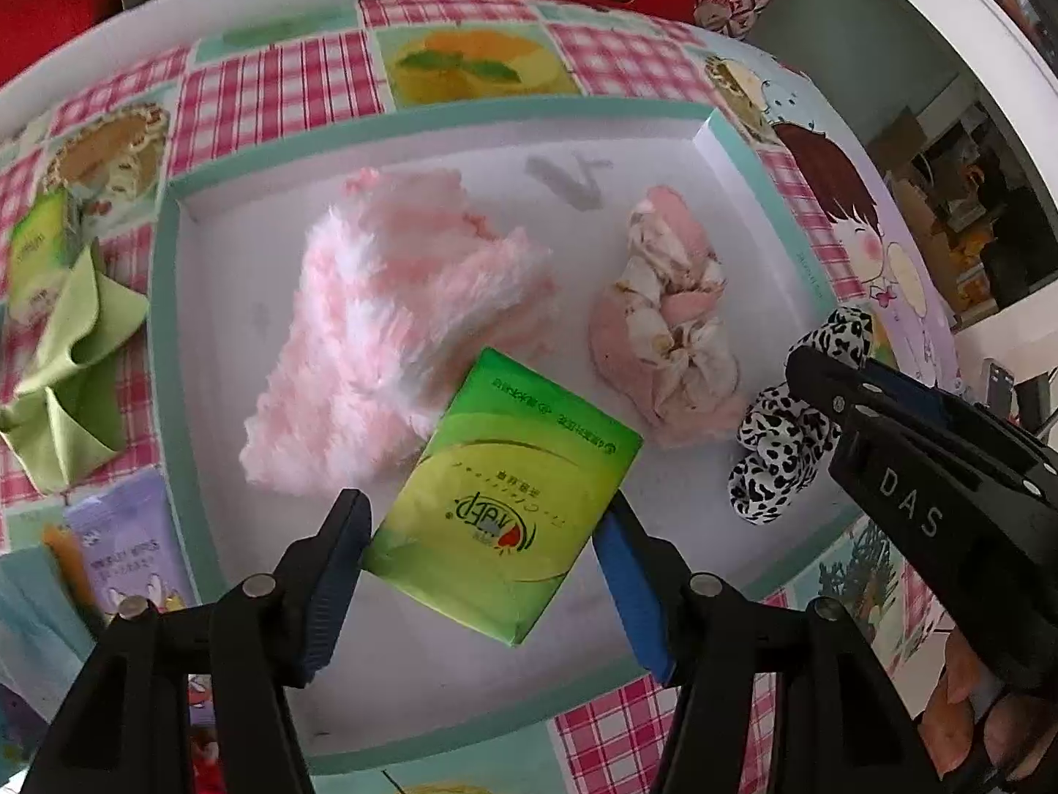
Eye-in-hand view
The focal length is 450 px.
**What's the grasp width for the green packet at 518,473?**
44 mm

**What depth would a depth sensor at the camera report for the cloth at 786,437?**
137 mm

